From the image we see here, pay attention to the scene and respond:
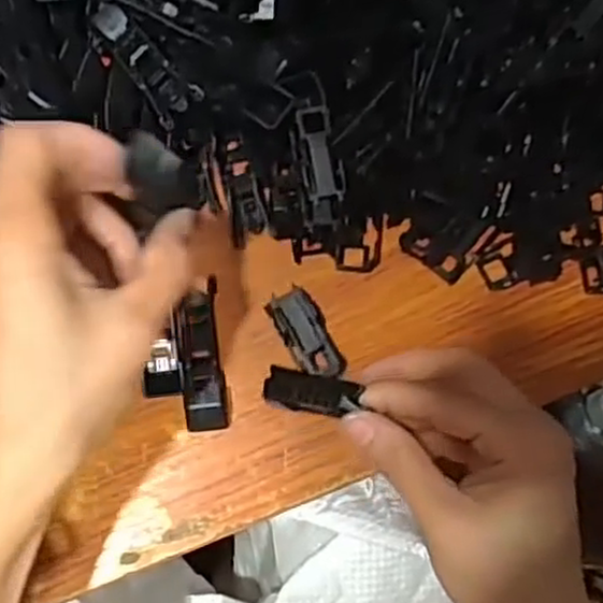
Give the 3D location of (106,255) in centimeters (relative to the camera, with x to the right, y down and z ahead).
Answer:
(-7.2, -1.7, 29.2)

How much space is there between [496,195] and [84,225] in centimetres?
18.1

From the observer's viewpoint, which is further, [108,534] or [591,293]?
[591,293]

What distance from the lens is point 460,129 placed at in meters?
0.348

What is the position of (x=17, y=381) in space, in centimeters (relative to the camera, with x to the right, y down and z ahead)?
(-8.8, 2.5, 23.8)

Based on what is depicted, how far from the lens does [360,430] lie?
0.309 meters

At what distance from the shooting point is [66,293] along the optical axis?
0.239 metres

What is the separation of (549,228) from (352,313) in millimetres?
94

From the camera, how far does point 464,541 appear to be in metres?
0.286

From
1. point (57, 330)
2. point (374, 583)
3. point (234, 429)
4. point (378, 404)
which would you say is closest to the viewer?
point (57, 330)

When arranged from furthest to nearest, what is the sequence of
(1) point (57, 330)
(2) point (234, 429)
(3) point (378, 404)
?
(2) point (234, 429)
(3) point (378, 404)
(1) point (57, 330)

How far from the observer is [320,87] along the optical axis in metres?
0.351

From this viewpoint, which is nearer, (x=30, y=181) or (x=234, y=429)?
(x=30, y=181)

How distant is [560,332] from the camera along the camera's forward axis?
37.3 centimetres

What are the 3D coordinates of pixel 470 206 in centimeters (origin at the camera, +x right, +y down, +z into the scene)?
(7.3, -4.1, 36.5)

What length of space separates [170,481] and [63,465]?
0.351ft

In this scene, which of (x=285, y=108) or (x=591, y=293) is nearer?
(x=285, y=108)

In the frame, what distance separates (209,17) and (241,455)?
19.3 centimetres

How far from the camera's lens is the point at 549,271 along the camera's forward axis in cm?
37.3

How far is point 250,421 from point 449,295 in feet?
0.353

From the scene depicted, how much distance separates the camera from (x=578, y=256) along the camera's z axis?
37.1 centimetres

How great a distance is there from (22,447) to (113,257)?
0.270ft

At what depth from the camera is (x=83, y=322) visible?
24.2cm
